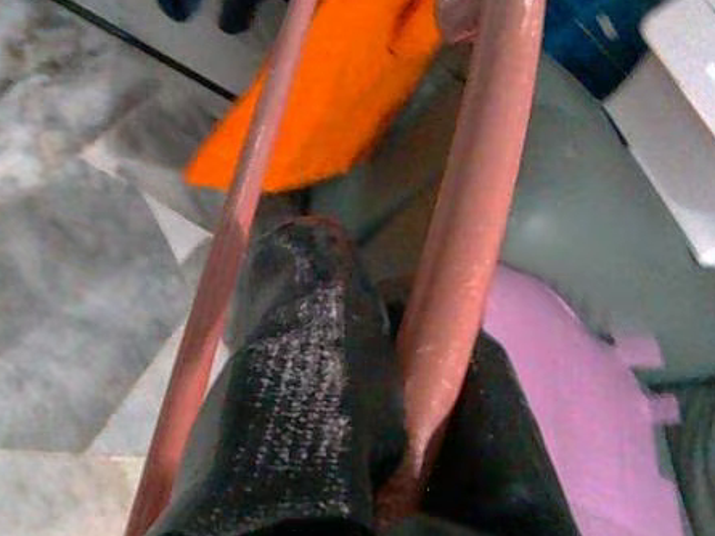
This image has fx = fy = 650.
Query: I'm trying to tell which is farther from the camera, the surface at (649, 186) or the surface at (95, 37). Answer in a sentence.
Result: Depth comparison of the surface at (649, 186) and the surface at (95, 37): the farther is the surface at (95, 37).
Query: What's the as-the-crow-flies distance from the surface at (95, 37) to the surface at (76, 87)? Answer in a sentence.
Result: The vector from the surface at (95, 37) to the surface at (76, 87) has a length of 15.2 centimeters.
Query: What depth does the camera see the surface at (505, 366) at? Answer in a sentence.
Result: Measured from the camera, the surface at (505, 366) is 7.6 centimeters away.
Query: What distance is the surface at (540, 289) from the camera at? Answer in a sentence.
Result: In this image, the depth of the surface at (540, 289) is roughly 79.0 centimeters.
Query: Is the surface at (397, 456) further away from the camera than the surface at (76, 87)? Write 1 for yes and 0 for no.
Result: 0
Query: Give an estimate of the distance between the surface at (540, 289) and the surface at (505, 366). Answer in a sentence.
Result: The vector from the surface at (540, 289) to the surface at (505, 366) has a length of 74.1 centimeters.
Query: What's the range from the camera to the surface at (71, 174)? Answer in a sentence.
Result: Looking through the camera, the surface at (71, 174) is about 96.0 centimeters away.
